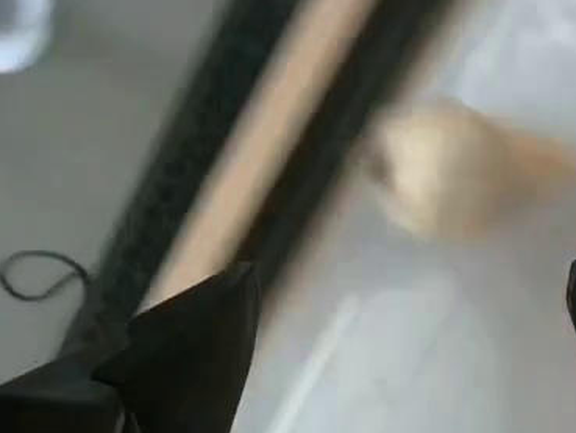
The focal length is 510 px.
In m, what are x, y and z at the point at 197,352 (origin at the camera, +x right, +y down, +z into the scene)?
(-0.013, 0.020, 0.080)

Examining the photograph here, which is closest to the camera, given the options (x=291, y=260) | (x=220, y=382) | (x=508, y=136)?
(x=220, y=382)

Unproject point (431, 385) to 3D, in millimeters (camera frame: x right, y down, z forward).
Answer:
(55, 65, 190)

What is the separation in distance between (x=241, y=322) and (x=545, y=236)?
0.124 metres

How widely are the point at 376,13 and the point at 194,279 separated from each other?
0.119m

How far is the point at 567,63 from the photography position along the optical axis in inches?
6.28

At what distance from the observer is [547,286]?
17.0cm

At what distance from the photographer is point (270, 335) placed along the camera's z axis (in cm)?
21.1

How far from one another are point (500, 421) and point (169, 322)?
0.153m

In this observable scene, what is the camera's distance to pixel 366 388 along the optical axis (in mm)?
199

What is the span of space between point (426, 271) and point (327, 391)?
0.211 feet

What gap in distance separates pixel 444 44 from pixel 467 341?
11.0cm

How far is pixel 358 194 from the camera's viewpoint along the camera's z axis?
0.191 metres

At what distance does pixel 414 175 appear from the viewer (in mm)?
143

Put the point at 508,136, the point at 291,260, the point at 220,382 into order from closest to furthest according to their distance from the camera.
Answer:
the point at 220,382, the point at 508,136, the point at 291,260

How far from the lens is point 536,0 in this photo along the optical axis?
0.160 meters

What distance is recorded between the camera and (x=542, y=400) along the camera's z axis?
175 mm

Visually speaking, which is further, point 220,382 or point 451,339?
point 451,339

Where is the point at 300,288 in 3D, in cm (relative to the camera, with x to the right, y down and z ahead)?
(0.6, 2.8, 20.4)

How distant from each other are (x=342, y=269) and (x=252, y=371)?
0.059m

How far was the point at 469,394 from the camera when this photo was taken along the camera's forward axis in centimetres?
18.5

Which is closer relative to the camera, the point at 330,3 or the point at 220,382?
the point at 220,382

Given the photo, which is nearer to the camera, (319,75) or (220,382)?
(220,382)
